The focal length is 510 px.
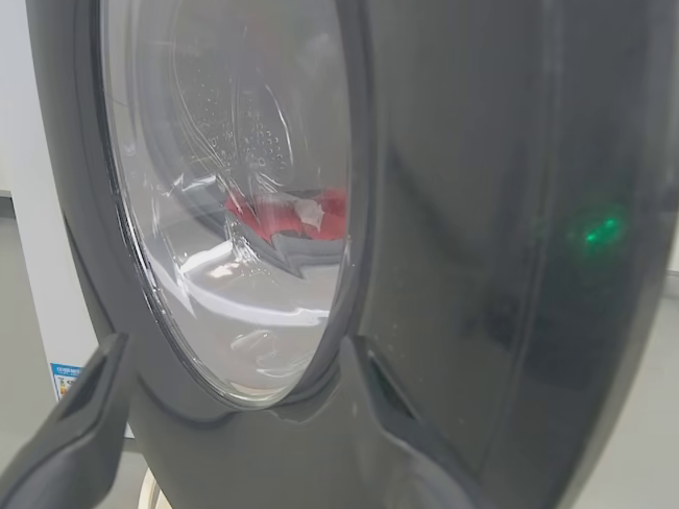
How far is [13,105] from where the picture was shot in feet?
1.422

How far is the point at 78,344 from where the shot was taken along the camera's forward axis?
1.800 feet

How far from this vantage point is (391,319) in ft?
0.419

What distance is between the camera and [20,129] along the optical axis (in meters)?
0.441

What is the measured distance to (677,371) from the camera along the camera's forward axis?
1011 mm

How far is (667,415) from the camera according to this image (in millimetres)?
893

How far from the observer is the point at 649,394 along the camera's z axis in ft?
3.070

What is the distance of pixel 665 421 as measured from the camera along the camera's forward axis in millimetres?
878
